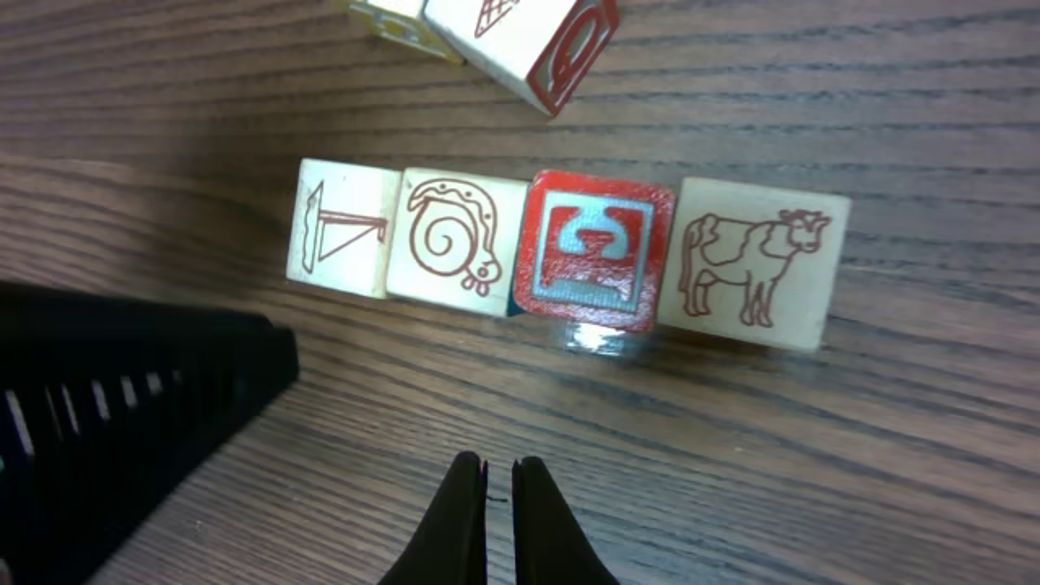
With respect to the snail cube located at (x=460, y=210), is the cow cube located at (x=759, y=234) on the right or the left as seen in the photo? right
Estimate the width of the red-faced cube located at (x=597, y=220): is it below 4 cm? Reply YES or NO. YES
The cow cube located at (x=759, y=234) doesn't move. Which way, right or left, does the red-faced cube located at (x=597, y=220) need to travel in the image to reach it? right
